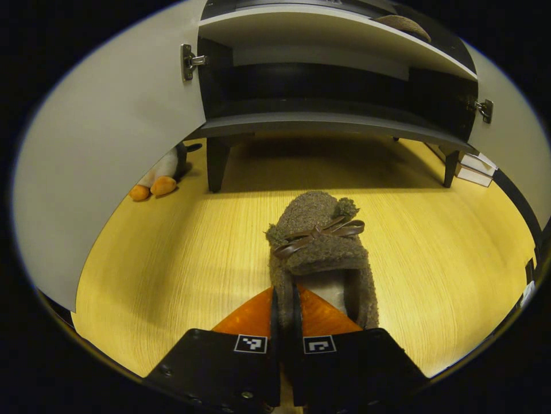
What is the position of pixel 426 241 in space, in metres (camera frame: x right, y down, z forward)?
(0.210, 0.055, 0.188)

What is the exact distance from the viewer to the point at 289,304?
109 millimetres

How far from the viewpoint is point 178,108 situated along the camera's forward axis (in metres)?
0.15

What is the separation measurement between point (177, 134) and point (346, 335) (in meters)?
0.23

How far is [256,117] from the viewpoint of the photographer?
0.22 metres

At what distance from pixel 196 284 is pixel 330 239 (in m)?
0.17

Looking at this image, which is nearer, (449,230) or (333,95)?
(449,230)

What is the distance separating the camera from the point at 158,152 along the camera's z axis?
13.9 centimetres

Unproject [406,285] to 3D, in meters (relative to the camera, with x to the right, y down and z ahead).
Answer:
(0.147, 0.102, 0.151)

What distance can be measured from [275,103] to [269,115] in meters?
0.11

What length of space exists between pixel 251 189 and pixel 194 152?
0.873ft

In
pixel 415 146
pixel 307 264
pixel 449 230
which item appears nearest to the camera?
pixel 307 264

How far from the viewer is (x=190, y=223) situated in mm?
263

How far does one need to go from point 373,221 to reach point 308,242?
0.504 ft

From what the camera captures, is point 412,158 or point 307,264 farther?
point 412,158

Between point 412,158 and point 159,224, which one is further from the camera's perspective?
point 412,158

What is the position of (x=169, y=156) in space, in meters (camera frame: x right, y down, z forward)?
(-0.213, -0.114, 0.309)

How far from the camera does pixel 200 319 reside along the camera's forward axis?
149 mm

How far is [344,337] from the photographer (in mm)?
59

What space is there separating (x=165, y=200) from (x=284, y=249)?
0.939 feet

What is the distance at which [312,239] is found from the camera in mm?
127

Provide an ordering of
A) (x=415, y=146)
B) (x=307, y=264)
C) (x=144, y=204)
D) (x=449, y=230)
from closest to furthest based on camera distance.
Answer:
1. (x=307, y=264)
2. (x=449, y=230)
3. (x=144, y=204)
4. (x=415, y=146)

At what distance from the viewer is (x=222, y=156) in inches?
11.02
